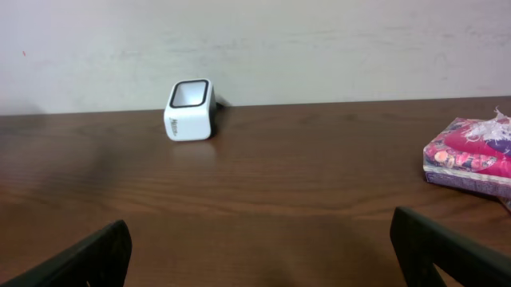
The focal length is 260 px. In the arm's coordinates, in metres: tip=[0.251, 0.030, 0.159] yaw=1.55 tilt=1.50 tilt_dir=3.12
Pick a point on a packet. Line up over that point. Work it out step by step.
Packet: pixel (471, 155)
Going straight down, the gripper lands: below the picture
Error right in the picture: about 0.239 m
Error up in the picture: about 0.183 m
Picture right, in the arm's axes = (cos(yaw), sin(yaw)) = (cos(1.55), sin(1.55)) = (0.021, 1.000)
Picture up, in the arm's axes = (-sin(yaw), cos(yaw)) = (-1.000, 0.021)
Move = error right * picture right + error up * picture up = 0.239 * (0.021, 1.000) + 0.183 * (-1.000, 0.021) = (-0.178, 0.243) m
Target = tip + move = (0.251, 0.030) + (-0.178, 0.243) = (0.073, 0.273) m
Length of the move = sqrt((-0.178)^2 + 0.243^2) = 0.301 m
Lined up before the move (within 0.02 m)? 0.301 >= 0.02, so no
